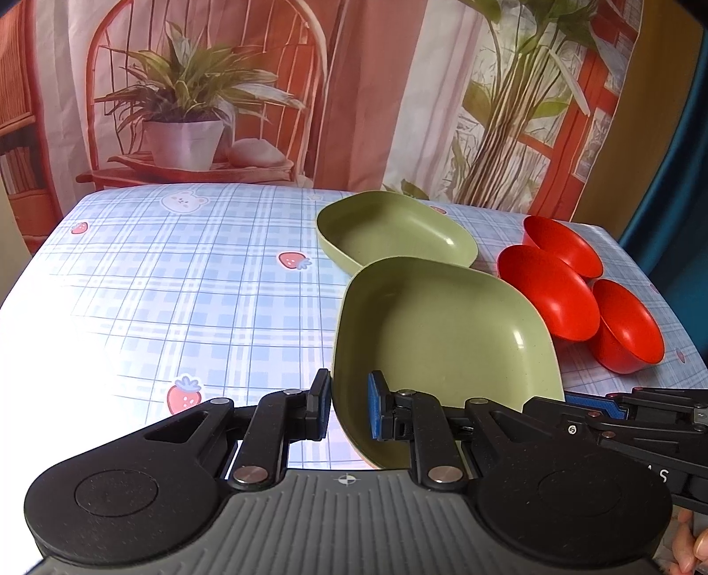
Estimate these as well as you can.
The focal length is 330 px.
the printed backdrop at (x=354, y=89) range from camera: 389 mm
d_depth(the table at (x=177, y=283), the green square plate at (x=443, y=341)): 43 mm
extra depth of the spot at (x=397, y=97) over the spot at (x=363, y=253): 88 mm
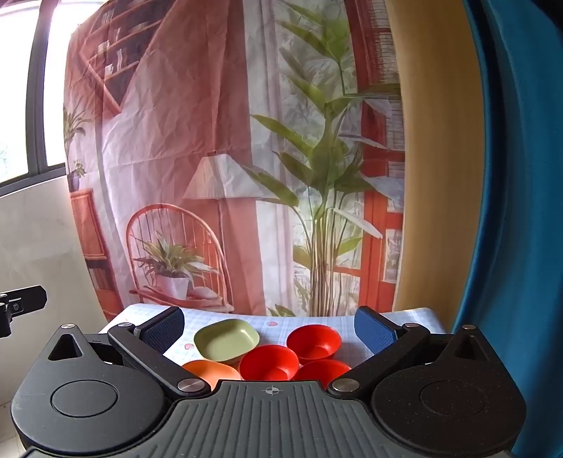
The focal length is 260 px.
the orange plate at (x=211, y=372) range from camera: 509 mm
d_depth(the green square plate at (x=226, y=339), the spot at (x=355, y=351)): 89 mm
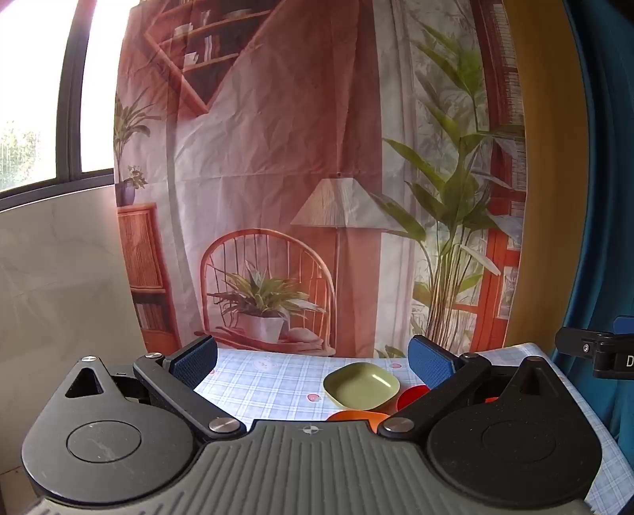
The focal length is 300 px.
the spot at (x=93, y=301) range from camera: 886 mm
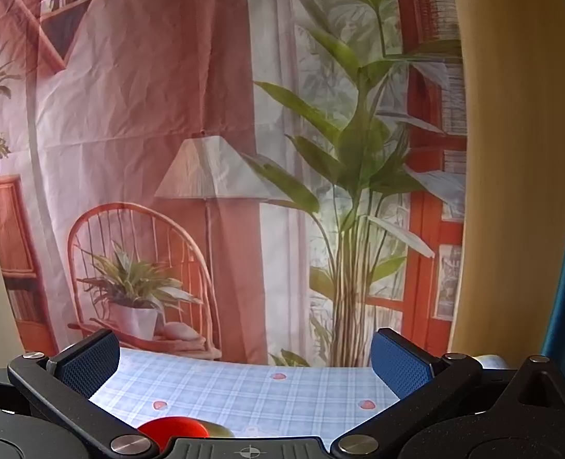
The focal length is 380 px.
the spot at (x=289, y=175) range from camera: 731 mm
